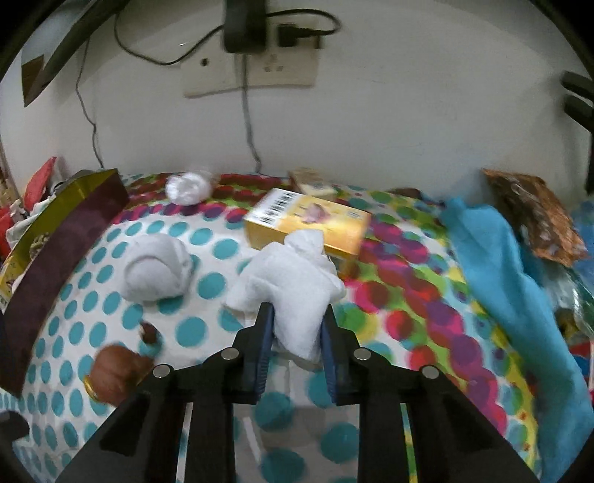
the spot at (379, 120) distance from viewpoint	18.2 centimetres
depth diff the spot at (264, 141) - the spot at (284, 404)	12.4 centimetres
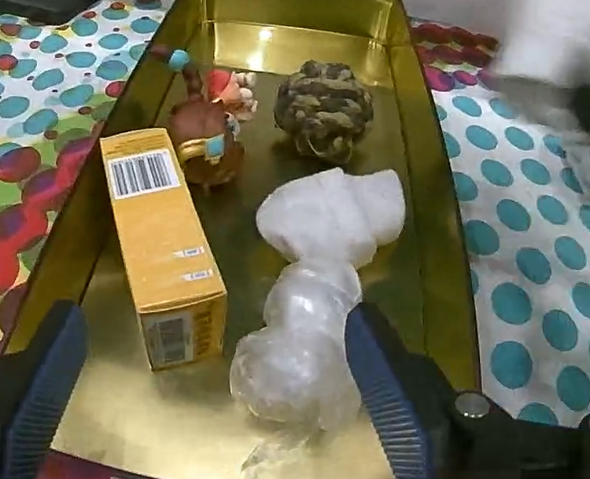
the spot at (188, 35) distance from viewpoint	31.4 centimetres
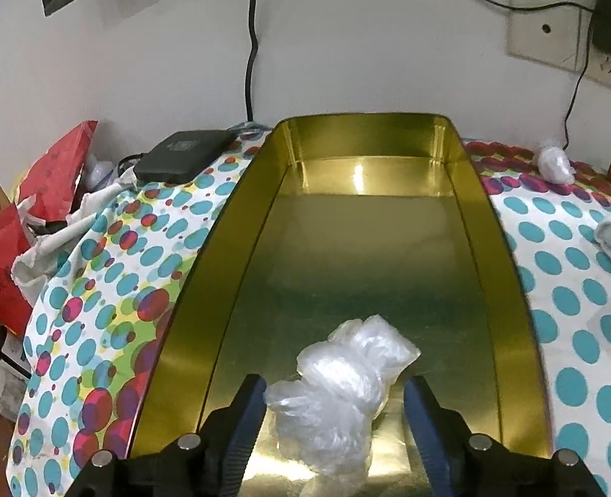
the spot at (255, 354) distance from viewpoint	16.3 centimetres
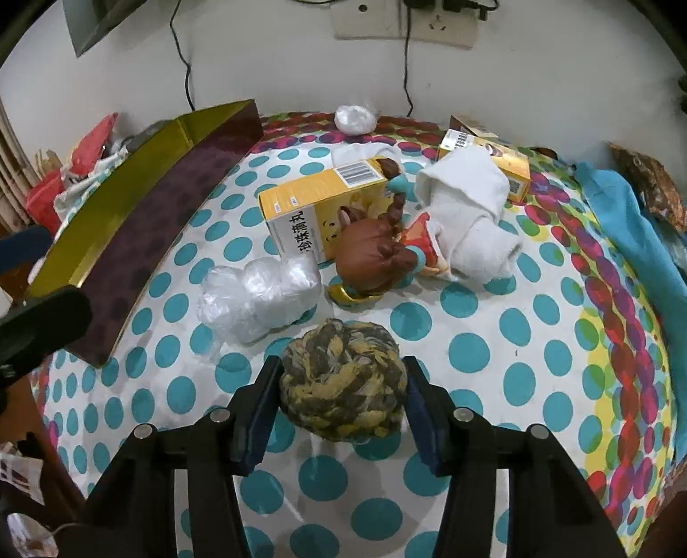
the spot at (474, 219) distance from viewpoint	13.9 centimetres
